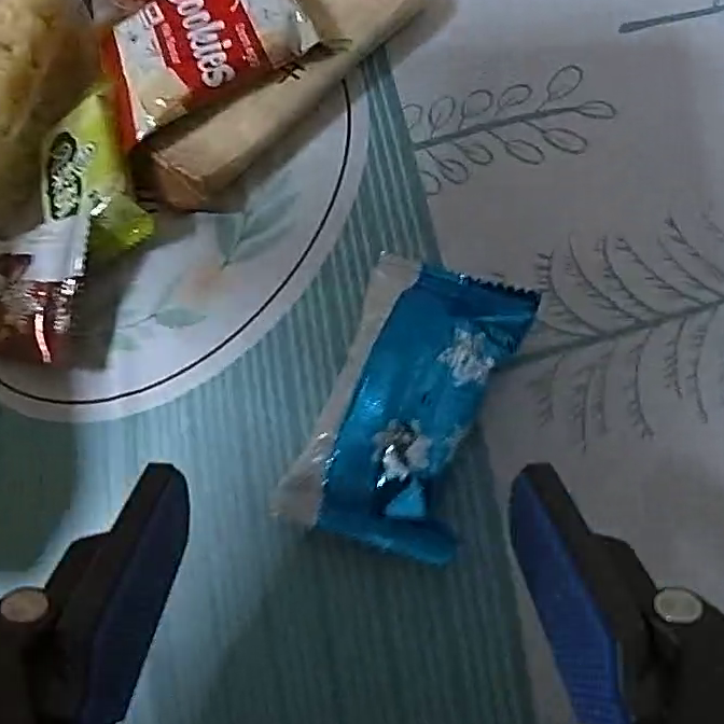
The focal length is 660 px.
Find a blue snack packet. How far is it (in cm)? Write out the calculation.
Pixel: (414, 414)
Edges: (359, 543), (453, 272)
Span in the image = √((453 − 359)² + (543 − 272)²) = 287 px
True span ≈ 7.7 cm
Distance from the camera = focal length × true span / span in the image = 660 × 7.7 / 287 = 17.7 cm
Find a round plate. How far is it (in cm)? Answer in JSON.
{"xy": [282, 252], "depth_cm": 21.8}
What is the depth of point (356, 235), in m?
0.213
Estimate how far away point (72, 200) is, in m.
0.227
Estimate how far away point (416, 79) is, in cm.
23.2
